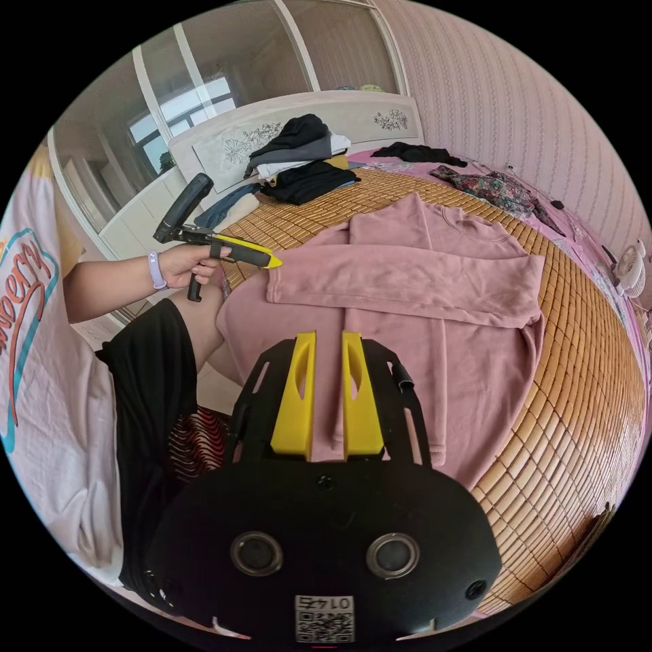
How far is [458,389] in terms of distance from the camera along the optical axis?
0.23 meters

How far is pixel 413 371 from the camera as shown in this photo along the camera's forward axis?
25.9 centimetres

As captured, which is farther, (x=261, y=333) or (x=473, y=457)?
(x=261, y=333)

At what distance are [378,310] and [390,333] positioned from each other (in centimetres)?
4.6

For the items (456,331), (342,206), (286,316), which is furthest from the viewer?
(342,206)

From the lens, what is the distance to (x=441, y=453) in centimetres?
19.2

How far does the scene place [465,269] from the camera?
344mm

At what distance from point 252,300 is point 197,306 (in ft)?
0.60

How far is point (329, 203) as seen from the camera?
2.152 feet

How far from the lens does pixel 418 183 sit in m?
0.67

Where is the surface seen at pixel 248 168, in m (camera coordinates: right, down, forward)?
(-0.346, -0.723, 0.611)

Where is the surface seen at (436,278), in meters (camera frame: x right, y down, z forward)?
(0.221, -0.108, 0.340)

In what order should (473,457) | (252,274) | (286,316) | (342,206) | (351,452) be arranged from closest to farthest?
(351,452)
(473,457)
(286,316)
(252,274)
(342,206)

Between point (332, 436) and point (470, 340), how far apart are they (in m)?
0.26

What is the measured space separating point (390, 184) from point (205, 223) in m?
0.91

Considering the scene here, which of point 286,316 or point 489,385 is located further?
point 286,316

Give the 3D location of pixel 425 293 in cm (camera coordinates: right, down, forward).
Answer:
(18.4, -7.2, 32.4)

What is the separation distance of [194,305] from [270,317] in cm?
25.5

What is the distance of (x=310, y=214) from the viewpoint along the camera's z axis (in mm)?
618

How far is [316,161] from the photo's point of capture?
628mm

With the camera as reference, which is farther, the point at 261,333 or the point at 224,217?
the point at 224,217

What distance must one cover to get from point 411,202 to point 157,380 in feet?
2.62

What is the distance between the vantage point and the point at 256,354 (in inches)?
13.10
